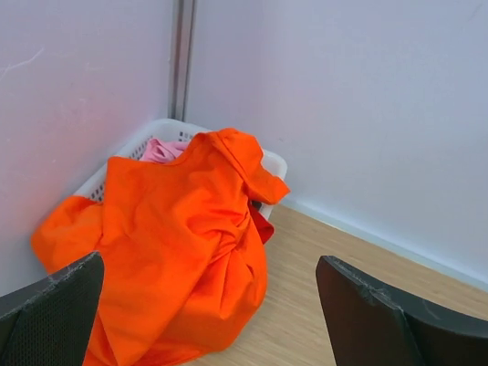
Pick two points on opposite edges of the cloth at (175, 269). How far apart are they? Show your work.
Actual size ≈ 28.3 cm
Opposite edges: (143, 163), (201, 355)
Size in the image = sqrt((201 - 143)^2 + (355 - 163)^2) = 201 px
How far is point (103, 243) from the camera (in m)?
0.448
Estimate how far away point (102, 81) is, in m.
0.484
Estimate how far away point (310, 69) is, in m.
0.552
